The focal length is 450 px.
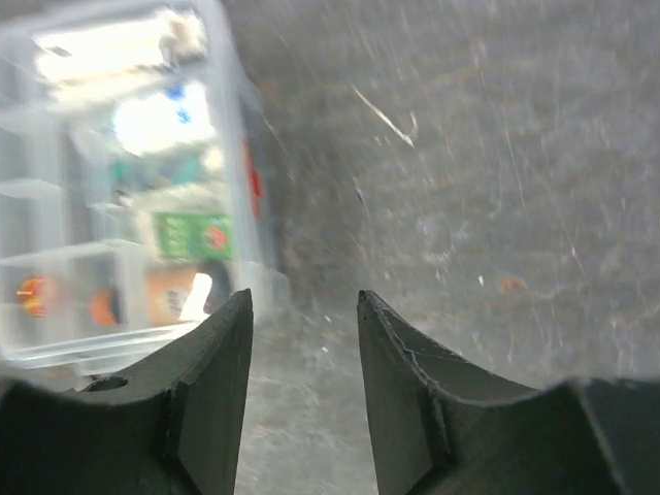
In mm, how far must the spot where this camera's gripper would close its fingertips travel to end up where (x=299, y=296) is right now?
213

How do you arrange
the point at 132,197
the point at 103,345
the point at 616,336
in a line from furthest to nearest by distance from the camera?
the point at 616,336, the point at 132,197, the point at 103,345

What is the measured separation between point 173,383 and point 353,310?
0.29 m

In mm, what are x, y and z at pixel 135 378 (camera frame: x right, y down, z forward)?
(-33, 22, 74)

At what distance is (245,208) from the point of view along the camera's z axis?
0.804 ft

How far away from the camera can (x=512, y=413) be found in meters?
0.04

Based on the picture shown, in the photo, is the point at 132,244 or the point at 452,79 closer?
the point at 132,244

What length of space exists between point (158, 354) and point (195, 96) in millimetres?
190

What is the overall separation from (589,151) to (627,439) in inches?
14.99

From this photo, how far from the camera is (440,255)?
0.35 meters

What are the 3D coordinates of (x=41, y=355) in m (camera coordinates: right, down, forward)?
(-0.164, 0.061, 0.244)

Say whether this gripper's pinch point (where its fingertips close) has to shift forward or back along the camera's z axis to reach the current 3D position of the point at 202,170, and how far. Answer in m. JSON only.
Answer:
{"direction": "forward", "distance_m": 0.124}

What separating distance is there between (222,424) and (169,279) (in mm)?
234

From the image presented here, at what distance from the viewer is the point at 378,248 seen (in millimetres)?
360

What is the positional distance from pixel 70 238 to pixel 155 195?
2.21 inches

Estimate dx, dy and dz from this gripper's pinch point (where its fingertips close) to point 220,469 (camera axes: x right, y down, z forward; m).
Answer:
(-0.014, 0.029, -0.058)

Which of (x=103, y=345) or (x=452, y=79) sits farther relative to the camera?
(x=452, y=79)

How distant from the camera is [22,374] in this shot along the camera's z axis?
1.223 feet

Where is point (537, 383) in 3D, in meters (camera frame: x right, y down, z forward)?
(0.156, 0.102, 0.340)

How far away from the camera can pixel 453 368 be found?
0.276ft

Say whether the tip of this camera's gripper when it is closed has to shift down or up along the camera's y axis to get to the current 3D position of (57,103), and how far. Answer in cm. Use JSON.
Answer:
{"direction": "up", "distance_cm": 10.6}

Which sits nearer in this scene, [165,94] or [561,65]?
[165,94]

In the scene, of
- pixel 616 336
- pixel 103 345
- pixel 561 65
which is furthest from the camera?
pixel 561 65

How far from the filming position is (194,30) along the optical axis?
26.1cm

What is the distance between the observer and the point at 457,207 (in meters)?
0.36

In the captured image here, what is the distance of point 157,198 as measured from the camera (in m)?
0.28

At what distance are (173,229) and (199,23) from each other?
5.26 inches
